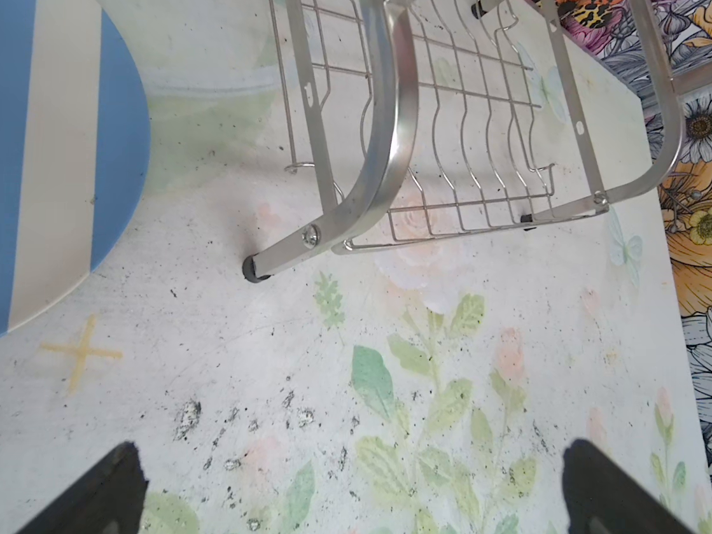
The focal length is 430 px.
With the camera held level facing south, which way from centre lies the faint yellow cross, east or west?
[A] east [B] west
A
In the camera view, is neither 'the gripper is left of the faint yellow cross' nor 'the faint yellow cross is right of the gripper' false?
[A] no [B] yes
A
